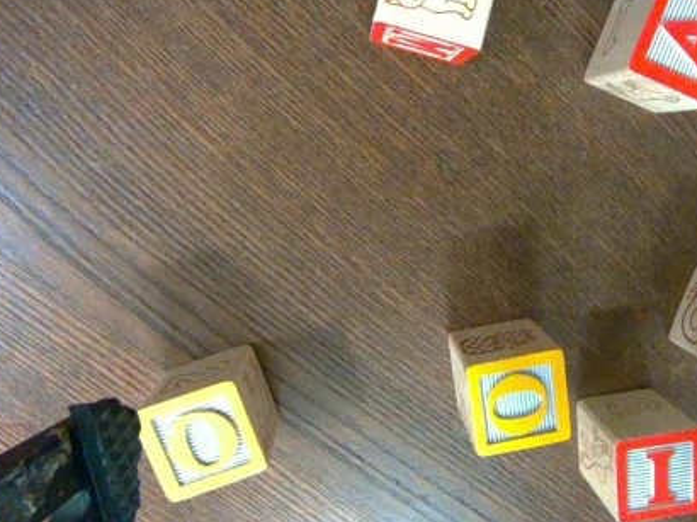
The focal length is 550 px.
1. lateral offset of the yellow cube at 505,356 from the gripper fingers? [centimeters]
It comes to 3.0 cm to the right.
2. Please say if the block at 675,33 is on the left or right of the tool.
That's right.
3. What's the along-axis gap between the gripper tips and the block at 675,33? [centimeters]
Looks like 9.6 cm.
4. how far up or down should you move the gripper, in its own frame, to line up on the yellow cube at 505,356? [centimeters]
The gripper should go 3.5 cm down.
